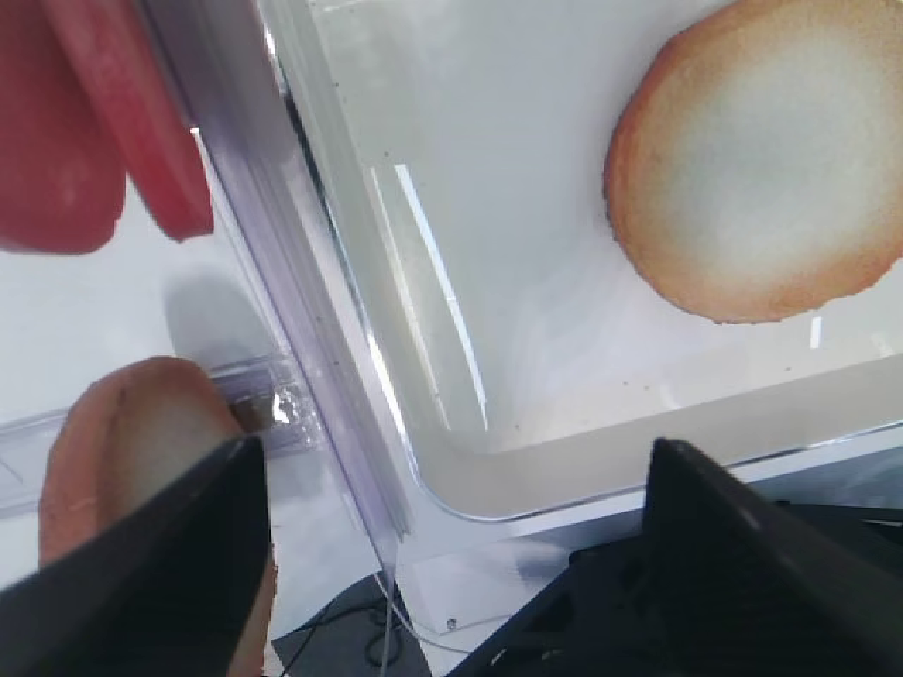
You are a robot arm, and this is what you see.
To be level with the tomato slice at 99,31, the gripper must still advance 1.0 cm.
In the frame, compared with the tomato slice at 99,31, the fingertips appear lower.
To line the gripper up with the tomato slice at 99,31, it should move 5.3 cm to the left and 7.0 cm up.
